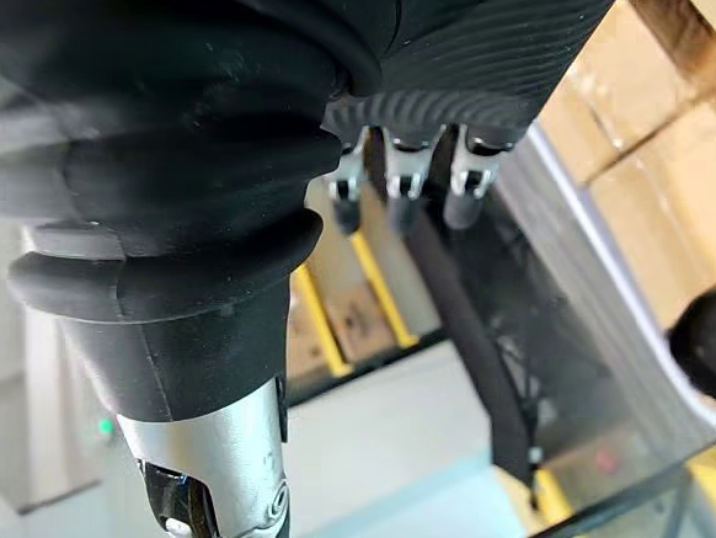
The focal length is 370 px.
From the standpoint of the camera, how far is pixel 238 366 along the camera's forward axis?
0.241 feet

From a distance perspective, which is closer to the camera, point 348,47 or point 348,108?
point 348,47

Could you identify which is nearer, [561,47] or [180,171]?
[180,171]

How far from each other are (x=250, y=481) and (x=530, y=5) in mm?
117

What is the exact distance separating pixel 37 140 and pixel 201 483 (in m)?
0.070

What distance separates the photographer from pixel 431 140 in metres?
0.129

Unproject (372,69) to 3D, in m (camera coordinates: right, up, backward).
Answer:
(0.002, 0.036, -0.068)

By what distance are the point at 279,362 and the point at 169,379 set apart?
2.3 centimetres

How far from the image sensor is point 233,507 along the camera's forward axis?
0.089 meters

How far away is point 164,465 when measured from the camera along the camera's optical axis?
0.252ft

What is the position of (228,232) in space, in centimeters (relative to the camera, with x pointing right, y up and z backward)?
(-2.1, 0.6, -6.0)

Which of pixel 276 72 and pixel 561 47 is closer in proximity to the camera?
pixel 276 72

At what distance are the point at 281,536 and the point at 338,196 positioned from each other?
0.124 m

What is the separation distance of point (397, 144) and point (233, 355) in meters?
0.101

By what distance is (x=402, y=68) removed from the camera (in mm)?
81

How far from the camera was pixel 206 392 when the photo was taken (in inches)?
2.84

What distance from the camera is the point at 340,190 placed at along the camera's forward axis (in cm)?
16.0

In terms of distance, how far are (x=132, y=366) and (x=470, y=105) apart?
97 millimetres

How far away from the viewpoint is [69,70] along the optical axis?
4.2cm

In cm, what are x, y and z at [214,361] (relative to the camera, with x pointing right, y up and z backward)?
(-2.7, -1.8, -7.0)

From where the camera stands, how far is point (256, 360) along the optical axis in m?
0.076
